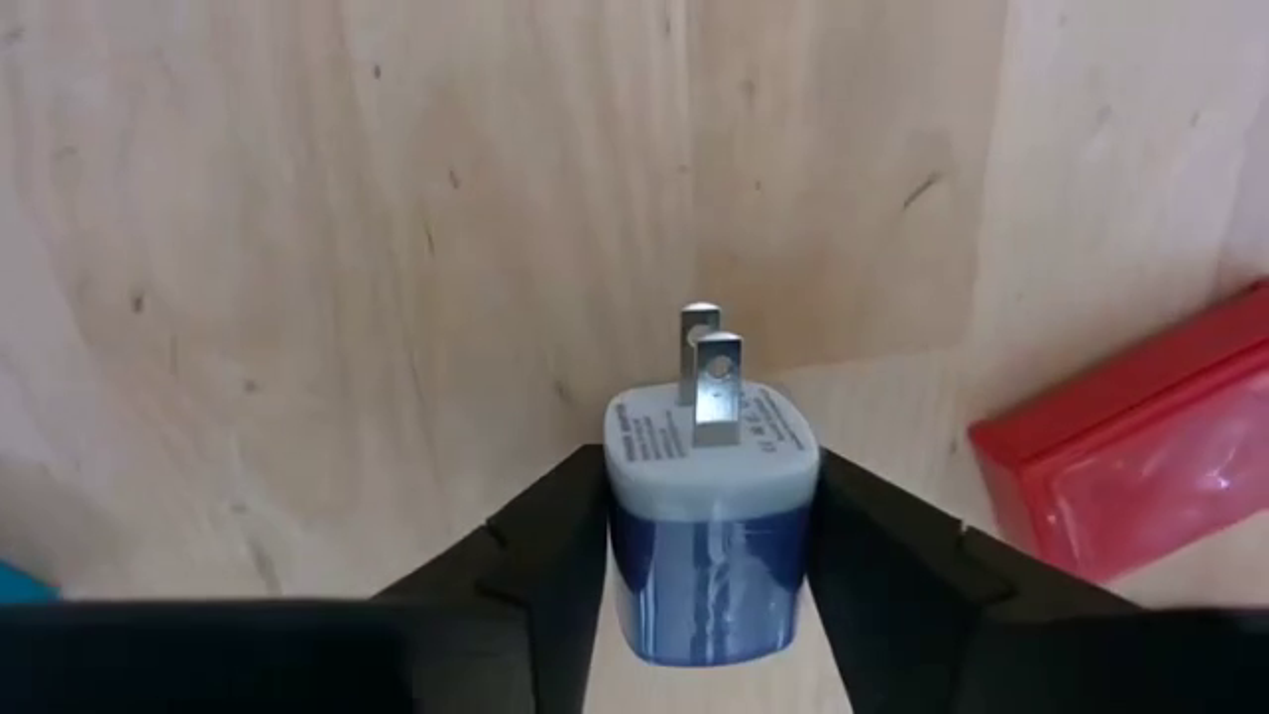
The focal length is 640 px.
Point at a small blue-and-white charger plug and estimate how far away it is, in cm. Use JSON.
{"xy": [708, 520], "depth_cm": 8.6}
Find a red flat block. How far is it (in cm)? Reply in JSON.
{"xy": [1131, 447], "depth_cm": 10.7}
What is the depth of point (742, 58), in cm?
9.2
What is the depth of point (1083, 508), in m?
0.110
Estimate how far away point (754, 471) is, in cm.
8.6
